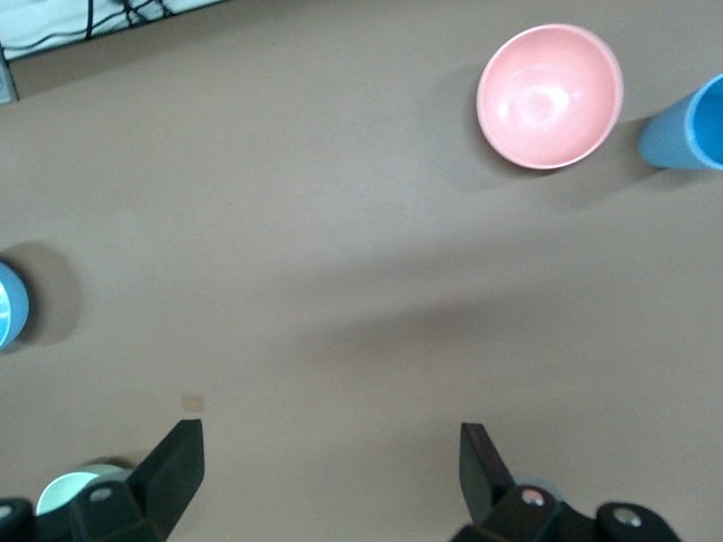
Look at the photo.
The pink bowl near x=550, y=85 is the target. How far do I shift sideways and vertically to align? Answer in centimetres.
20.8 cm right and 22.1 cm up
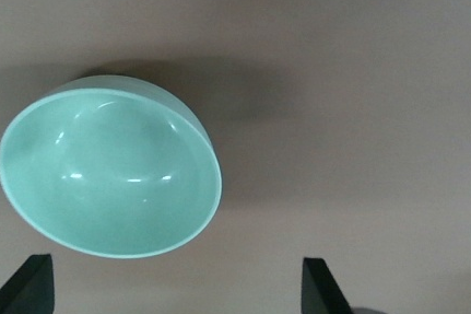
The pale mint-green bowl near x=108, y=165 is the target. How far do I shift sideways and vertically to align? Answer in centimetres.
6.1 cm left and 0.4 cm up
